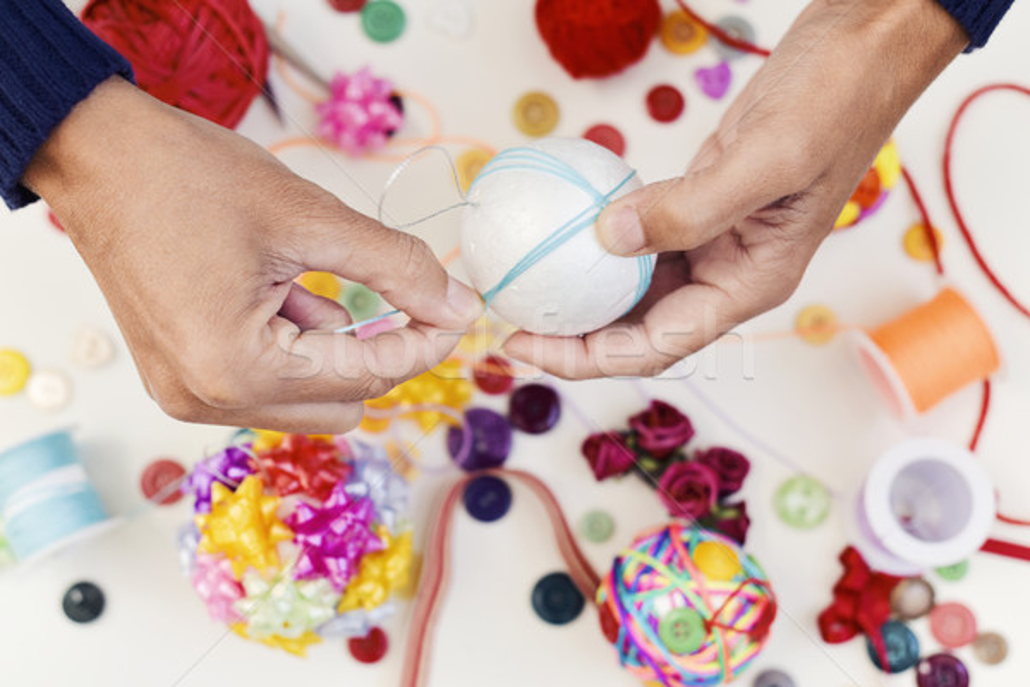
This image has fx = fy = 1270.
**Could you estimate how far the red fabric flower seen at [661, 430] is from the camera? Answer in centimeters. Digits only.**
52.4

**What's the distance from my viewpoint to the white foam ball seen at [531, 222]? Answer in centimeters. Digits only.**
42.4

**the depth at the purple button seen at [481, 440]? Answer in centimeters. Digits only.**
53.7

**Is the camera more than 70 cm away from the orange thread spool seen at [929, 354]?**
Nope.

**Tell me how far it is between the purple button seen at [481, 440] and the white foam ball seen at [531, 222]. Answer in centimeters. Digits only.**
14.0

**Quick one: depth of pixel [105, 0]? Answer in centimeters. Digits only.**
51.9

**What distance is there between pixel [1006, 325] and the red fabric flower seen at [661, 430]? Answer in centimeters. Digits only.**
16.4

**What's the 3D distance pixel [527, 83] to the orange thread spool seen at [929, 354]? Answer in centimeters. Digits only.**
20.8

